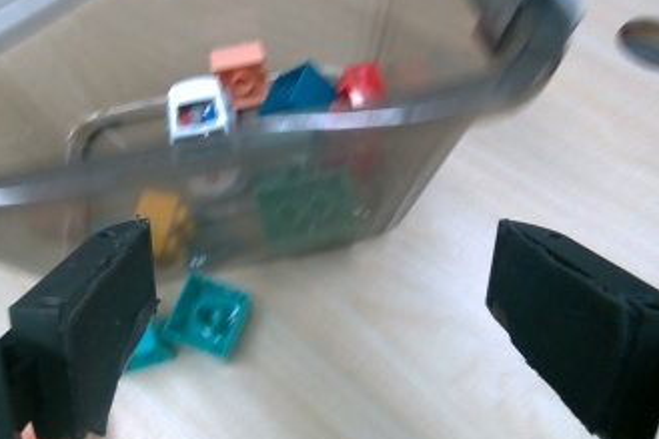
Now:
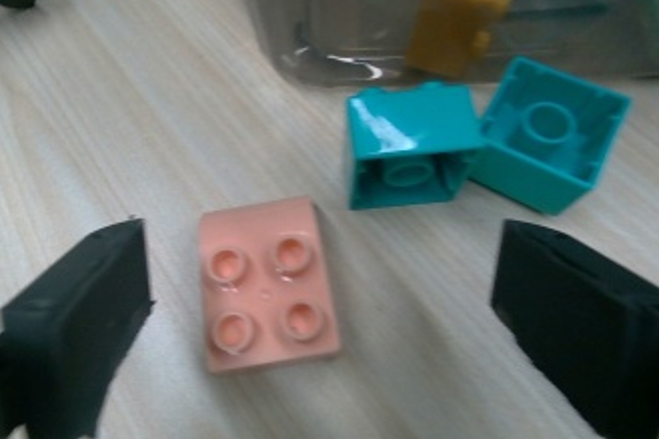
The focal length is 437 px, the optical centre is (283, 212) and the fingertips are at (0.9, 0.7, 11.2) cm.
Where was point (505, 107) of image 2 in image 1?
[183, 309]
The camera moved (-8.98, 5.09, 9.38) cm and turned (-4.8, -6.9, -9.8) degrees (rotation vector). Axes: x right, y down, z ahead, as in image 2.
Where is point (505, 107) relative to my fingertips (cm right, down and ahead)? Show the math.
Match in image 1: (183, 309)
Lens distortion: small
With the camera's turn undone = (183, 309) rotated by (4.8, 6.9, 9.8) degrees = (227, 256)
Shift in x = 227 − 505 = -278 px
Pixels from centre = 227 − 283 = -56 px
Depth = (focal length × move right − pixels from centre × move ahead) / shift = (437 × (-8.98) − (-56) × 9.38) / (-278) = (-3924.26 − (-525.28)) / (-278) = -3398.98 / (-278) = 12.2 cm
Right of the camera = (x − centre x) × depth / focal length = (505 − 283) × 12.2 / 437 = 6.2 cm
Down from the camera = (y − centre y) × depth / focal length = (107 − 212) × 12.2 / 437 = -2.9 cm
Offset = (right, down, depth) − fingertips = (6.2, -2.9, 12.2) − (0.9, 0.7, 11.2) = (5.3, -3.6, 1.0) cm
Would the fingertips close on that exact spot? no
